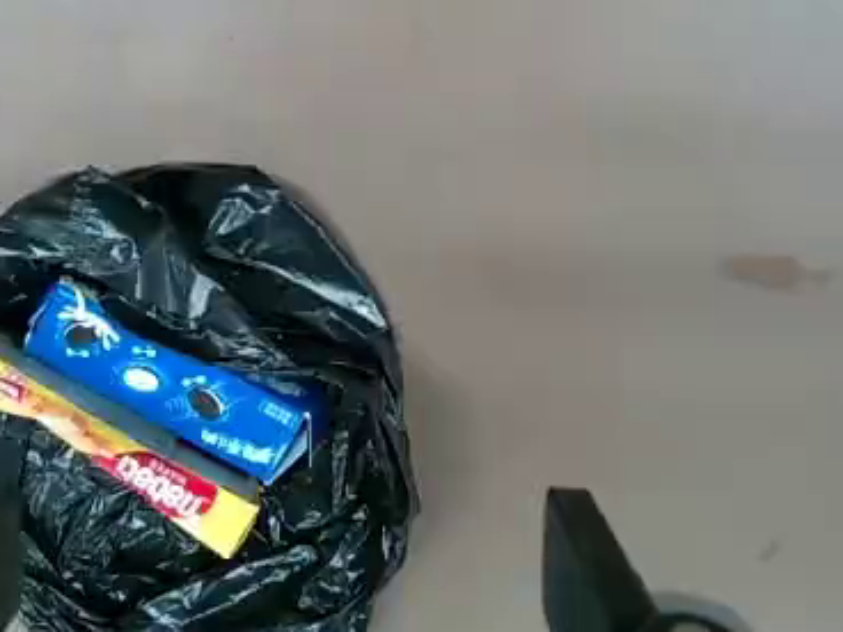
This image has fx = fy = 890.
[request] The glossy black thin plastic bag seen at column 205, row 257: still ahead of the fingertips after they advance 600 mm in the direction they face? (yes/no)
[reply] no
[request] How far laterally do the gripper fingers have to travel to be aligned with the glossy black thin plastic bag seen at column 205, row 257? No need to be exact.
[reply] Should be 73 mm left.
